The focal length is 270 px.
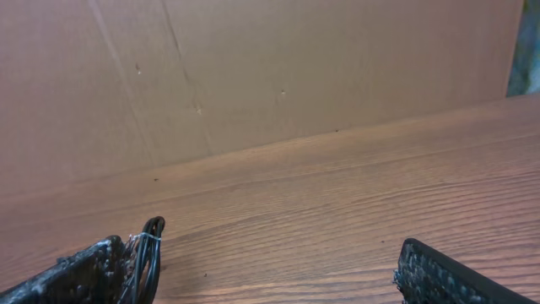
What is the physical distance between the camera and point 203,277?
330 millimetres

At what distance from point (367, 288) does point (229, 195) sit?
276 mm

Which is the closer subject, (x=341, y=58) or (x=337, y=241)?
(x=337, y=241)

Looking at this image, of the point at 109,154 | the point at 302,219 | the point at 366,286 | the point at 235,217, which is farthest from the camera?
the point at 109,154

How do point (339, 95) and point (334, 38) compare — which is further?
point (339, 95)

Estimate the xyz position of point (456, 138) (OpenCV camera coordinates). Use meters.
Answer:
(0.341, -0.021, 0.488)

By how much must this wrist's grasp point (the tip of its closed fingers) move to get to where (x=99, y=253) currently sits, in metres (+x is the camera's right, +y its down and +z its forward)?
(-0.047, -0.006, -0.018)

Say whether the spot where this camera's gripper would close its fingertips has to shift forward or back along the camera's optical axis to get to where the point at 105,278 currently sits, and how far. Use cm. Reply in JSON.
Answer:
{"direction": "back", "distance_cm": 1.7}

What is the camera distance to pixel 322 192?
0.43 meters

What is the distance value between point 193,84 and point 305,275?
17.87 inches

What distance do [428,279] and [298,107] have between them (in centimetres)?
55.0

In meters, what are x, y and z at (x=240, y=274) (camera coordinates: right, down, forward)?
(-0.032, 0.146, 0.323)

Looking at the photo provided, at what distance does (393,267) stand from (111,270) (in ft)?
0.94

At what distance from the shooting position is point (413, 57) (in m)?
0.56

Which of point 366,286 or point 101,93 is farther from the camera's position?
point 101,93

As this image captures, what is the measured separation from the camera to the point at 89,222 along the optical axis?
503mm

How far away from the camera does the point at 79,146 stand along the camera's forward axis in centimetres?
65.9

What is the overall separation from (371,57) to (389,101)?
0.11 m

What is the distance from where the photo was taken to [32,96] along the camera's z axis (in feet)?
2.00

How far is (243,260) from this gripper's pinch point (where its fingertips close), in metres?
0.27

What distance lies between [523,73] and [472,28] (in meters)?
0.16

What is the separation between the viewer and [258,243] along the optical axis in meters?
0.36

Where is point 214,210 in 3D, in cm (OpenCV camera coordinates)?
(-8.7, 9.8, 45.0)

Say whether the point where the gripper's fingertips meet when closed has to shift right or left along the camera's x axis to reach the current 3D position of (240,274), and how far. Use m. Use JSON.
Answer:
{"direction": "left", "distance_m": 0.032}

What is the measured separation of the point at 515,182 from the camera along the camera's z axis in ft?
1.17

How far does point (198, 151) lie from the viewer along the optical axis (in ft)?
2.16

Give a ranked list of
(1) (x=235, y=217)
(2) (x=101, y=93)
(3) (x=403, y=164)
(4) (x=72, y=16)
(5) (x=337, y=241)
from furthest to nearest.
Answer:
1. (2) (x=101, y=93)
2. (4) (x=72, y=16)
3. (3) (x=403, y=164)
4. (1) (x=235, y=217)
5. (5) (x=337, y=241)
